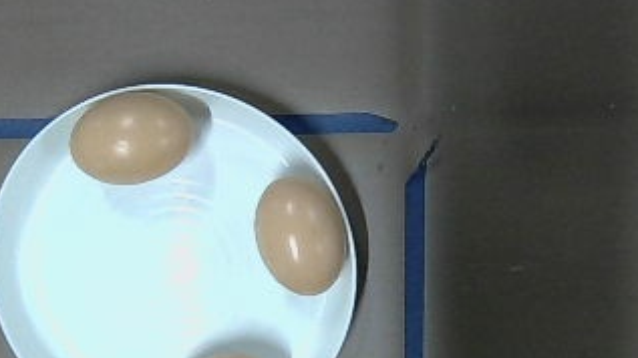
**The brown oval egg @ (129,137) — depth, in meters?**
It's roughly 0.427m from the lens.

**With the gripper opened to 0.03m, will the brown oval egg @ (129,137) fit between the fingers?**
No

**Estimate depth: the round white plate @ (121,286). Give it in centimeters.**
Approximately 47.5cm.

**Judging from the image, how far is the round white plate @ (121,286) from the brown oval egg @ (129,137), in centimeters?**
They're about 8.7cm apart.

